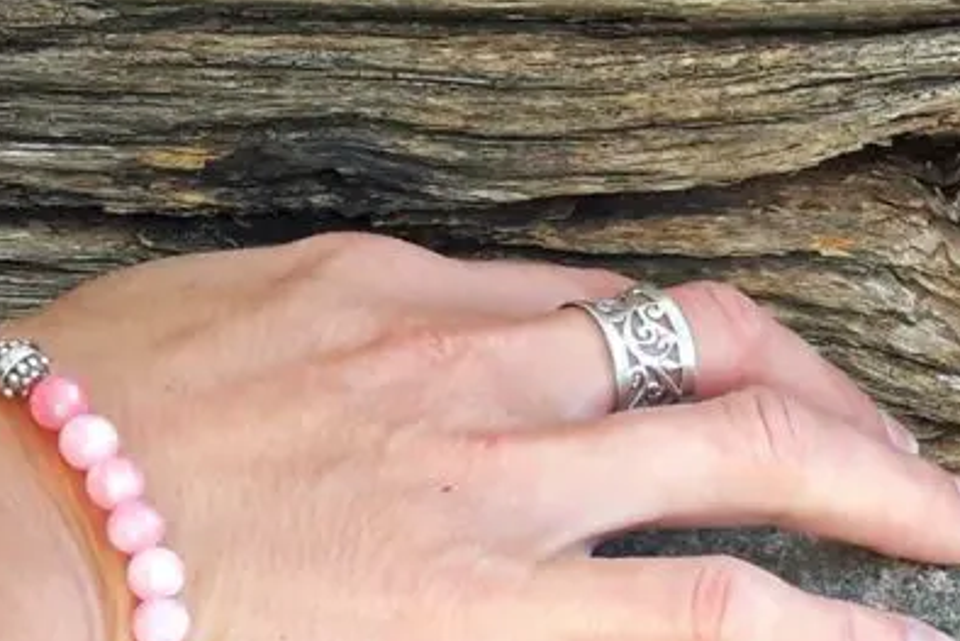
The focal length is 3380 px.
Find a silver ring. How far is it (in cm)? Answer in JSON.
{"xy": [646, 347], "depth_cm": 53.1}
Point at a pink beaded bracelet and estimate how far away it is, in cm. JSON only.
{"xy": [101, 486], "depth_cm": 48.0}
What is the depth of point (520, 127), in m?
0.576
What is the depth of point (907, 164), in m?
0.590
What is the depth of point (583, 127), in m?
0.578
